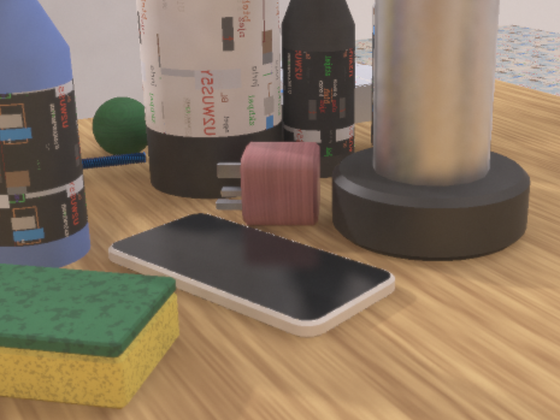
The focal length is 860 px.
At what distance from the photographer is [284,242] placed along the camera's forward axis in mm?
452

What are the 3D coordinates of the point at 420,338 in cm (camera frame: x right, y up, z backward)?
(6.1, -5.6, -36.8)

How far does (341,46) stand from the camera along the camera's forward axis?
55.2 cm

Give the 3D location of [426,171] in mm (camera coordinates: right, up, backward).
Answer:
(77, 20, -448)

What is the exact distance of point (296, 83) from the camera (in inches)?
22.08

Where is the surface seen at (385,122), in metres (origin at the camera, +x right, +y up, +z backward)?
(0.056, 0.047, -0.455)

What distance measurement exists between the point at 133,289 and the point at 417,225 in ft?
0.502

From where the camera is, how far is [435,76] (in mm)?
430

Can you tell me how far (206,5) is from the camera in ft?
1.648

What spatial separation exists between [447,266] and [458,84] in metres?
0.093

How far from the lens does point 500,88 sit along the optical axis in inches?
32.72

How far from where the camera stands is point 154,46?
523 mm

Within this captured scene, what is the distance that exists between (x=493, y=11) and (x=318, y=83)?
0.152 metres

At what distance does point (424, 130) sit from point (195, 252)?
133mm

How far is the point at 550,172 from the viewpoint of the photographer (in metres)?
0.579

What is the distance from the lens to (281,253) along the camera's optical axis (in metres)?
0.439
